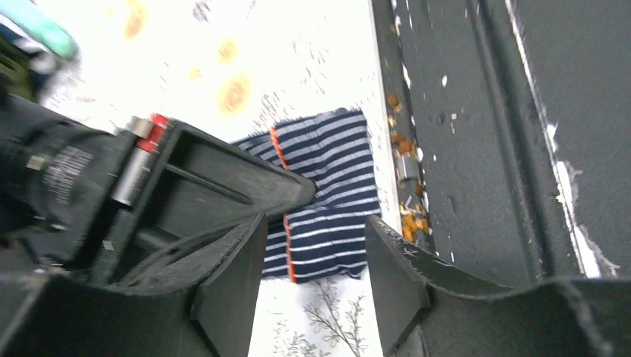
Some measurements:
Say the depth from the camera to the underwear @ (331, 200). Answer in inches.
6.8 in
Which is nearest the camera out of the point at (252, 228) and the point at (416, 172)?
the point at (252, 228)
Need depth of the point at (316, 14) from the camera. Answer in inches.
9.0 in
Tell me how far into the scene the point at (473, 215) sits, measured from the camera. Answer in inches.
6.3 in
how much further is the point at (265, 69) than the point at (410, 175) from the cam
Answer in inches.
2.3 in
